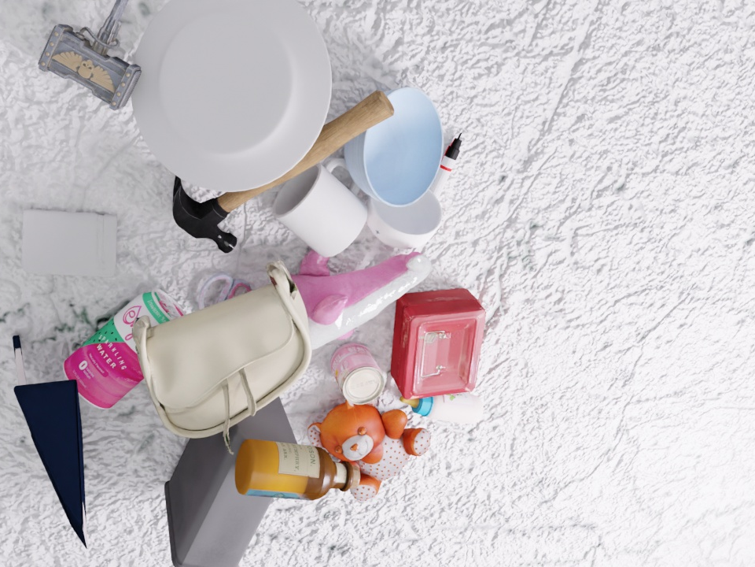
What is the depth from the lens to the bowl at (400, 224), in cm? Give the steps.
Edge pixels: (367, 219), (441, 219)
True size across the view: about 10.3 cm
Apparent size = 441 - 367 = 74 px
Focal length: about 720 px
Distance = focal length * true size / apparent size = 720 * 10.3 / 74 = 100.2 cm
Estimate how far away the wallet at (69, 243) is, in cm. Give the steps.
Edge pixels: (21, 243), (117, 243)
True size across the view: about 12.2 cm
Apparent size = 117 - 21 = 96 px
Distance = focal length * true size / apparent size = 720 * 12.2 / 96 = 91.5 cm
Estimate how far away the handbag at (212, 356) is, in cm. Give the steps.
Edge pixels: (147, 386), (308, 318)
True size across the view: about 21.4 cm
Apparent size = sqrt((308 - 147)^2 + (386 - 318)^2) = 175 px
Distance = focal length * true size / apparent size = 720 * 21.4 / 175 = 88.0 cm
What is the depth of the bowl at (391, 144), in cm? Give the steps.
Edge pixels: (434, 105), (363, 191)
True size across the view: about 14.5 cm
Apparent size = sqrt((434 - 363)^2 + (191 - 105)^2) = 112 px
Distance = focal length * true size / apparent size = 720 * 14.5 / 112 = 93.2 cm
